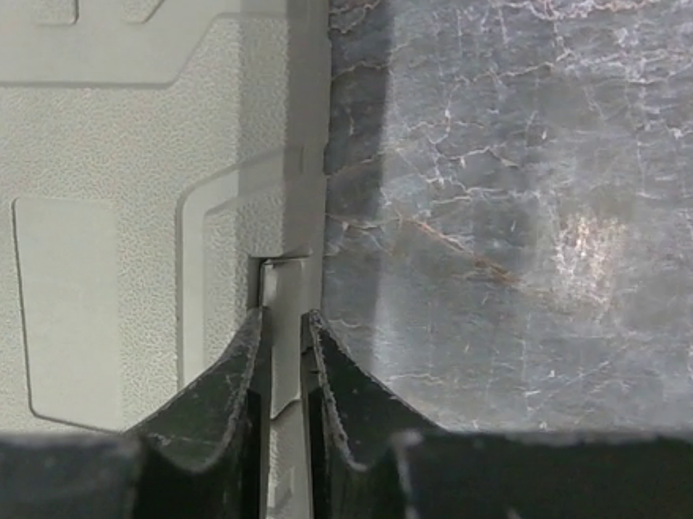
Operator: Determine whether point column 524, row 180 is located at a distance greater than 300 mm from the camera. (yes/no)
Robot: no
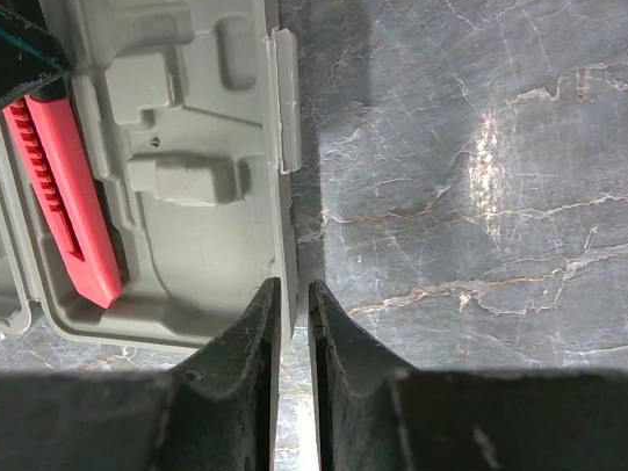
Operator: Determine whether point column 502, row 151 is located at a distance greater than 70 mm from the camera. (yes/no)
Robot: yes
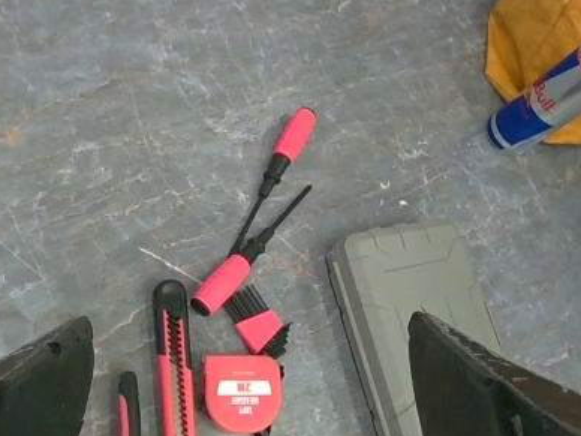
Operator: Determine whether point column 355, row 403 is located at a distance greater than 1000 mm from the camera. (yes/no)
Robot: no
